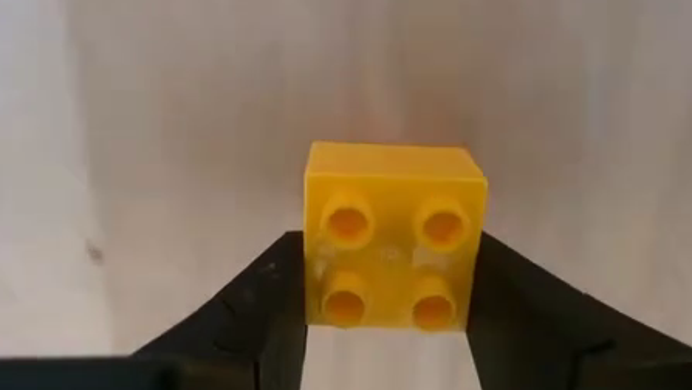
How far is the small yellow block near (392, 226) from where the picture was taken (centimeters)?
9.0cm.
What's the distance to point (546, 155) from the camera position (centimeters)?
11.7cm.
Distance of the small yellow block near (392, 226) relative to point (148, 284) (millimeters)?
75mm.
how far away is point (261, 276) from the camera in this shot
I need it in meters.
0.083m.
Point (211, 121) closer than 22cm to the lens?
Yes.
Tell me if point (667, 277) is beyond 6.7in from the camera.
No.
